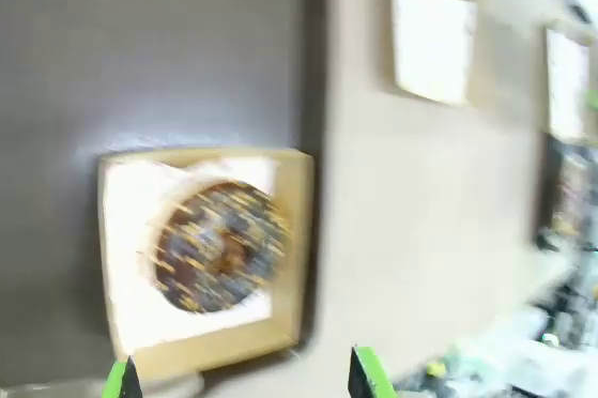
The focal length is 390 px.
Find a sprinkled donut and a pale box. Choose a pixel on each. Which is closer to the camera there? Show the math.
Sprinkled donut: pixel (220, 247), depth ≈ 24.1 cm
Pale box: pixel (432, 37), depth ≈ 33.3 cm
Compare the depths: 24.1 < 33.3
Closer: sprinkled donut
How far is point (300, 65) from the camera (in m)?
0.272
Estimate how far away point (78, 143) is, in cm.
21.9
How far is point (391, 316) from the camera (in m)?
0.402
